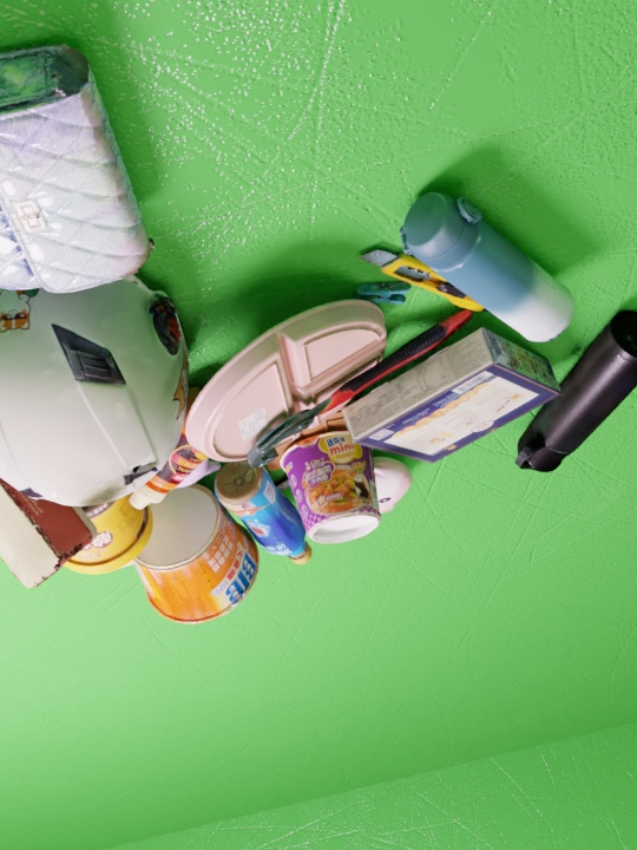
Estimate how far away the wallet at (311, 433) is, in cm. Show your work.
Edge pixels: (267, 463), (345, 419)
Physical size parallel to the image plane ≈ 10.2 cm
Size in pixels = sqrt((345 - 267)^2 + (463 - 419)^2) = 90 px
Focal length ≈ 1080 px
Depth = focal length * physical size / size in pixels = 1080 * 10.2 / 90 = 122.4 cm
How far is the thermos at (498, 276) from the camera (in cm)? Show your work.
Edge pixels: (409, 208), (569, 324)
Physical size parallel to the image plane ≈ 18.2 cm
Size in pixels = sqrt((569 - 409)^2 + (324 - 208)^2) = 198 px
Depth = focal length * physical size / size in pixels = 1080 * 18.2 / 198 = 99.3 cm
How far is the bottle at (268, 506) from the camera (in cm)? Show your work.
Edge pixels: (223, 464), (308, 560)
Physical size parallel to the image plane ≈ 15.7 cm
Size in pixels = sqrt((308 - 223)^2 + (560 - 464)^2) = 128 px
Depth = focal length * physical size / size in pixels = 1080 * 15.7 / 128 = 132.5 cm
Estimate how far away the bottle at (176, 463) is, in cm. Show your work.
Edge pixels: (187, 440), (135, 508)
Physical size parallel to the image plane ≈ 9.0 cm
Size in pixels = sqrt((187 - 135)^2 + (508 - 440)^2) = 86 px
Depth = focal length * physical size / size in pixels = 1080 * 9.0 / 86 = 113.0 cm
